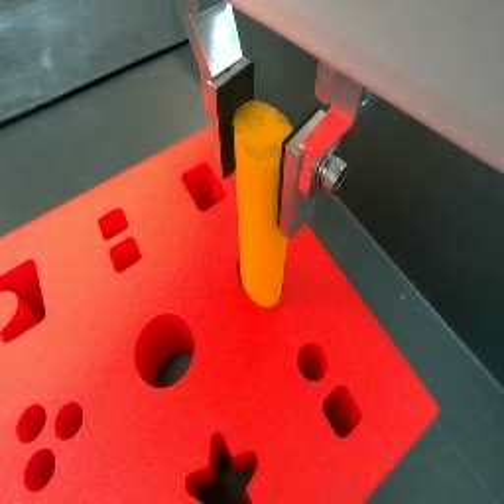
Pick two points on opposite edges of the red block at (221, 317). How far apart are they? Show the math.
Actual size ≈ 22.8 cm
Edge pixels: (26, 317), (373, 317)
Size in the image = 373 - 26 = 347 px
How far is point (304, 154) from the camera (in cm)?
10.8
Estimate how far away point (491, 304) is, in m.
0.215
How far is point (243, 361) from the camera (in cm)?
18.0
